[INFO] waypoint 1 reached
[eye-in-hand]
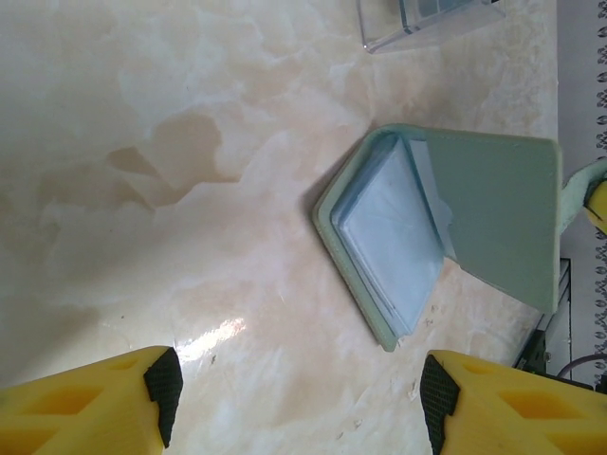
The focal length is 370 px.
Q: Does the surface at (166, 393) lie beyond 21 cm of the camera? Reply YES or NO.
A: NO
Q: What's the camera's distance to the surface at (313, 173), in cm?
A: about 16.9 cm
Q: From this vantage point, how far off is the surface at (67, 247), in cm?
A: about 10.1 cm
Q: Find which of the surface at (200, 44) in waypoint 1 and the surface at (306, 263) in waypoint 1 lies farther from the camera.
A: the surface at (306, 263) in waypoint 1
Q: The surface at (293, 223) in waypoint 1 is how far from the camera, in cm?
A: about 16.2 cm
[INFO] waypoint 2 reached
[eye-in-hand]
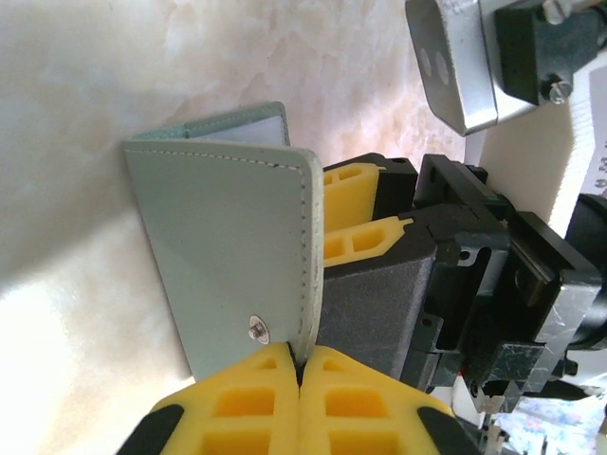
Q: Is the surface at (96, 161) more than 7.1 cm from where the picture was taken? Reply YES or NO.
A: YES
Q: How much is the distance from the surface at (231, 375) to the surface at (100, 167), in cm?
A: about 7.8 cm
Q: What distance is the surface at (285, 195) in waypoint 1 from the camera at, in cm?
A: about 15.8 cm
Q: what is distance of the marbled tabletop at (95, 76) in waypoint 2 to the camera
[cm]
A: about 10.8 cm
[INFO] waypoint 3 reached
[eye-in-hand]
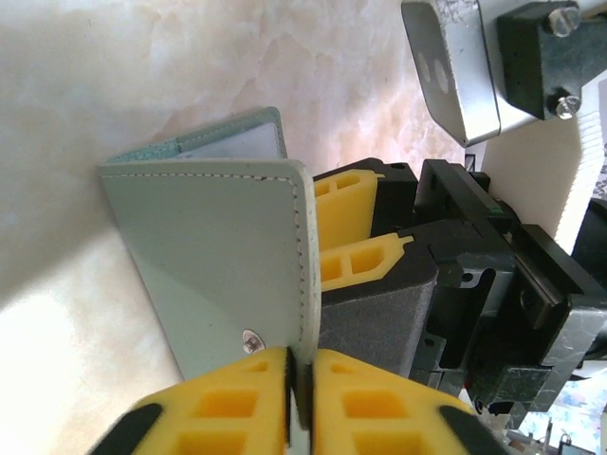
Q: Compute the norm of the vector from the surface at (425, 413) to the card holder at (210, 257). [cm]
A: about 6.1 cm
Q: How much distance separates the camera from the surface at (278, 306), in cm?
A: about 8.8 cm
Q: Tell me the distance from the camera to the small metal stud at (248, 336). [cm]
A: about 10.3 cm
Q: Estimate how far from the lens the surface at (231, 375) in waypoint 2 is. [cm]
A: about 7.4 cm
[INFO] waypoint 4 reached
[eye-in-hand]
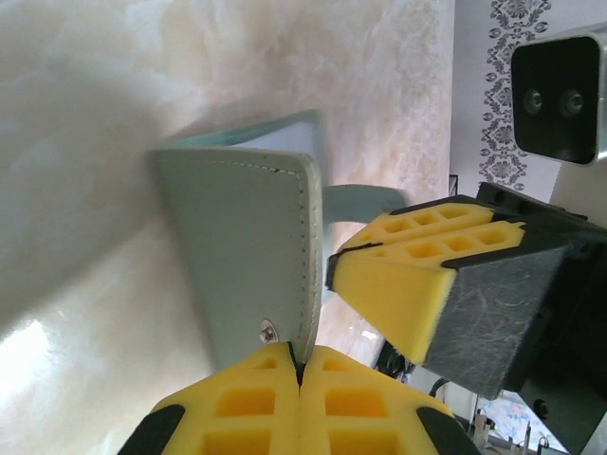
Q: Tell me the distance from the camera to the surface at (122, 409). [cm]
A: about 12.1 cm
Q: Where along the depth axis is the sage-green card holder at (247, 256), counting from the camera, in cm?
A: about 9.6 cm
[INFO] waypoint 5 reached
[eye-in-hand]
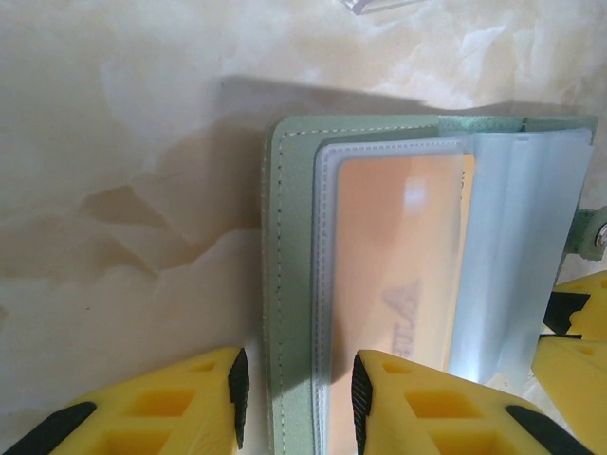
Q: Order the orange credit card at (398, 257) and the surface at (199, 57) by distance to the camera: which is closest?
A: the surface at (199, 57)
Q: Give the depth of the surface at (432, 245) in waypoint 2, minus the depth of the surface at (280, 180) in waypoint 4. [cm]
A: 2.3 cm
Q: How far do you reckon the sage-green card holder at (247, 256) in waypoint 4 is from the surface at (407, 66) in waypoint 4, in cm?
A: about 30.8 cm
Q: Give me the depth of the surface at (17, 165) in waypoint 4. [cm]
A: about 8.7 cm
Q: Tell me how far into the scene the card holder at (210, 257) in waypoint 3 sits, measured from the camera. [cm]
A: about 9.7 cm
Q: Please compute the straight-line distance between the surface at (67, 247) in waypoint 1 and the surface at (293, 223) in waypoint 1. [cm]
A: about 8.6 cm
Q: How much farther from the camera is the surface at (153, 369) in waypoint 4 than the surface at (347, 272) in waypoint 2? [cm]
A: 2.9 cm
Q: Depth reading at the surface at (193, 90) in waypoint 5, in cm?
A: about 7.5 cm
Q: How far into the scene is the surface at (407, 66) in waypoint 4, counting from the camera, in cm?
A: about 33.6 cm
